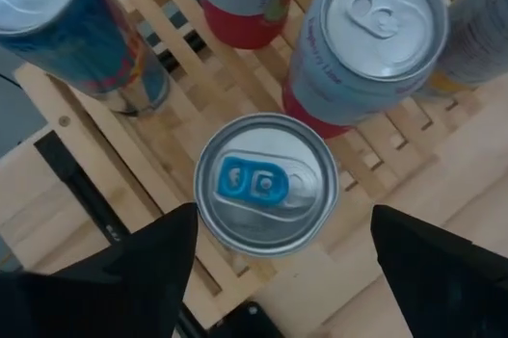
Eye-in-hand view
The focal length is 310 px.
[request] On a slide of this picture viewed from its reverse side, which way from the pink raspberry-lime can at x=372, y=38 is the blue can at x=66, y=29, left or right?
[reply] right
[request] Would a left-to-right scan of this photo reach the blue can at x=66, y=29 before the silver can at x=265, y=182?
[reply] yes
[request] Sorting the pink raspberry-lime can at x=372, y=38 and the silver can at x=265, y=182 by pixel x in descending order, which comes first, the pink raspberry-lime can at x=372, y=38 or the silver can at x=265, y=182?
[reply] the pink raspberry-lime can
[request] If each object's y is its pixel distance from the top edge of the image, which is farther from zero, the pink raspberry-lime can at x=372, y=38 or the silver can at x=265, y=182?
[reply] the silver can
